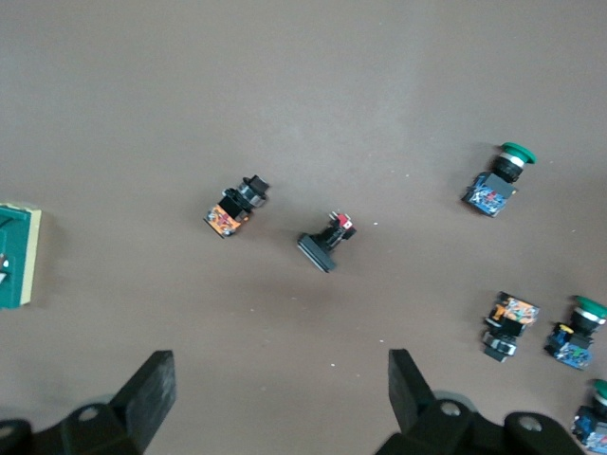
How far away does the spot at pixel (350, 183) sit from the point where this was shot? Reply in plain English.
The z-distance from the camera to the spot at pixel (350, 183) is 42.3 cm.
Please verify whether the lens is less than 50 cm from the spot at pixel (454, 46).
yep
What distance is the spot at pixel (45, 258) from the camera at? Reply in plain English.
The camera sees the spot at pixel (45, 258) at a depth of 44.8 cm.
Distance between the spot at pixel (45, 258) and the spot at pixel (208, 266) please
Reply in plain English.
Straight-line distance, the spot at pixel (45, 258) to the spot at pixel (208, 266): 20.3 cm.
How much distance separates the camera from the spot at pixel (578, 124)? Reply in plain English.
From the viewpoint of this photo, the spot at pixel (578, 124) is 40.5 cm away.
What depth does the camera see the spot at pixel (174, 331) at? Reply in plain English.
Along the camera's viewing axis, the spot at pixel (174, 331) is 45.6 cm out.
